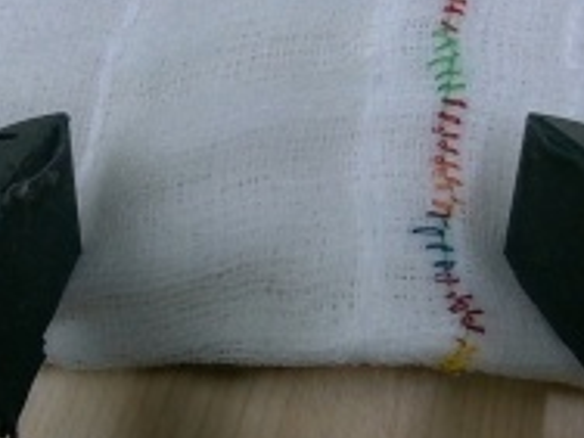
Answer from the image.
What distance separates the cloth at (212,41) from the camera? 11.0 cm.
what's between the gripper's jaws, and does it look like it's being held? there's a pale cloth with colorful stitching between the jaws, but i can't tell for sure if they're gripping it.
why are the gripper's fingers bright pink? they aren't pink, they're dark, nearly black.
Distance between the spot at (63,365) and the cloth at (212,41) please 5.7 cm.
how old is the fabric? i can't tell its age from a photo.
